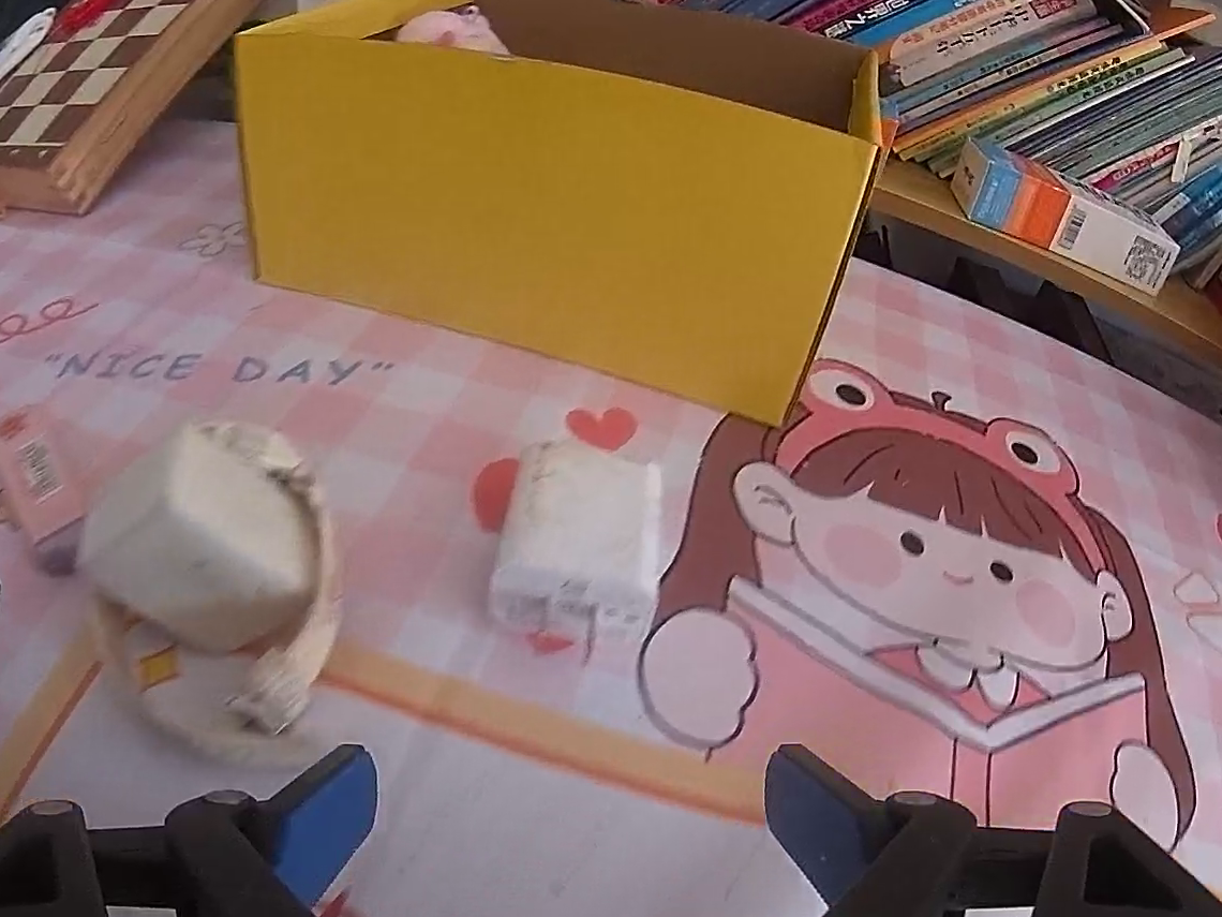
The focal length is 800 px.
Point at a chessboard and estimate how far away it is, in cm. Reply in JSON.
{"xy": [66, 118], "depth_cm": 33.6}
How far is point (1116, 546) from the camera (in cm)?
28.4
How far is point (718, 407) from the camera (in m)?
0.300
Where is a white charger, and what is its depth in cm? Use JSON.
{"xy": [579, 544], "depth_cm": 21.3}
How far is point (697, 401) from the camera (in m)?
0.301
